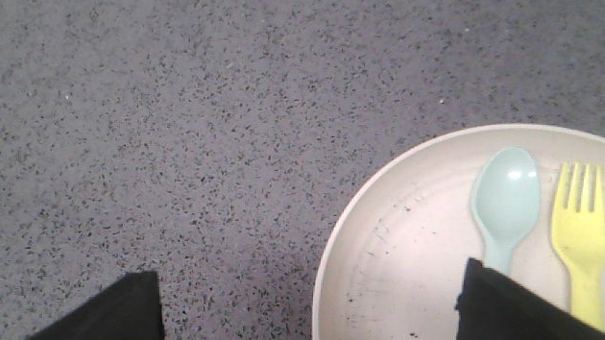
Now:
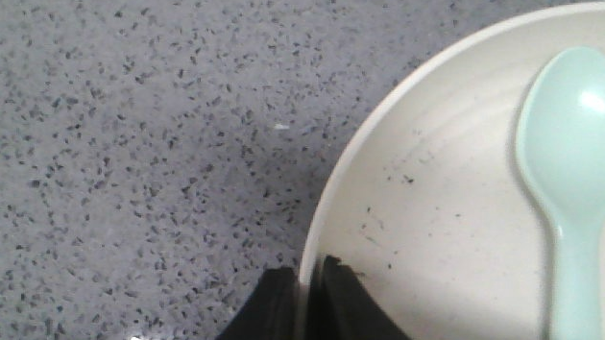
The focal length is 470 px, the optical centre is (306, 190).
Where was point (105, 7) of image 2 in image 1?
[226, 127]
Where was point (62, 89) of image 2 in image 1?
[206, 172]
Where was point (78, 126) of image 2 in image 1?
[215, 190]
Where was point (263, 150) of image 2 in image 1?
[318, 194]
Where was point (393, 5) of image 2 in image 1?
[387, 110]
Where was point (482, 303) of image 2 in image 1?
[455, 271]
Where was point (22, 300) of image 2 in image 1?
[190, 284]
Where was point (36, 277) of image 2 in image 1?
[196, 271]
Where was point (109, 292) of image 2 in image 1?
[238, 277]
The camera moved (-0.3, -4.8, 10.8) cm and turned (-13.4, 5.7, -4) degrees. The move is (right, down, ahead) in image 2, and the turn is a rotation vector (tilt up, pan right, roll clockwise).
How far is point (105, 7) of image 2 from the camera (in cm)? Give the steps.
Same point in image 1: (226, 127)
Lens distortion: small
Without the rotation = (226, 127) rotated by (13.4, -5.7, 4) degrees = (179, -1)
Disparity in x = 179 - 105 = 74 px
Pixels from centre = 179 - 306 = -127 px
Depth = (focal length · move right - pixels from centre · move ahead) / disparity = (470 · (-0.3) - (-127) · 10.8) / 74 = (-141 - (-1371.6)) / 74 = 1230.6 / 74 = 16.6 cm
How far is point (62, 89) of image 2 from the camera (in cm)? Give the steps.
Same point in image 1: (206, 172)
Lens distortion: small
Without the rotation = (206, 172) rotated by (13.4, -5.7, 4) degrees = (156, 47)
Disparity in x = 156 - 62 = 94 px
Pixels from centre = 156 - 306 = -150 px
Depth = (focal length · move right - pixels from centre · move ahead) / disparity = (470 · (-0.3) - (-150) · 10.8) / 94 = (-141 - (-1620)) / 94 = 1479 / 94 = 15.7 cm
